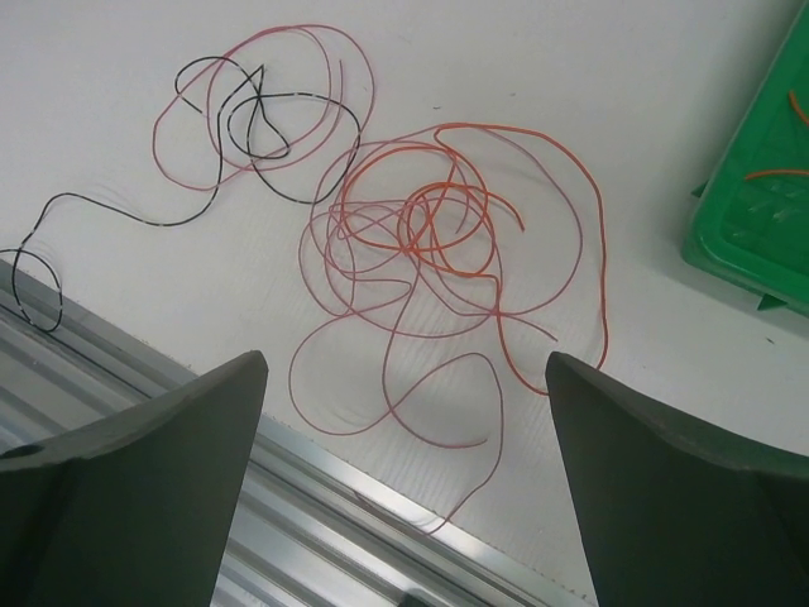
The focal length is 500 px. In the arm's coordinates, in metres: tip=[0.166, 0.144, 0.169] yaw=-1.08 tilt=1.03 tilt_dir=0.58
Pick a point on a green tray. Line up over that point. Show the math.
Green tray: pixel (748, 237)
Going straight down, the gripper lands at: (446, 370)
Error right in the image ≈ 0.176 m
Error up in the image ≈ 0.076 m
Image right, in the arm's axes = (cos(yaw), sin(yaw)) = (cos(-1.08), sin(-1.08)) = (0.471, -0.882)
Image up, in the arm's axes = (-sin(yaw), cos(yaw)) = (0.882, 0.471)
Move = error right * image right + error up * image up = 0.176 * (0.471, -0.882) + 0.076 * (0.882, 0.471) = (0.150, -0.119) m
New position = tip + move = (0.166, 0.144) + (0.150, -0.119) = (0.316, 0.025) m
Distance to move = sqrt(0.150^2 + (-0.119)^2) = 0.191 m
Lined up before the move (within 0.02 m)? 0.191 >= 0.02, so no
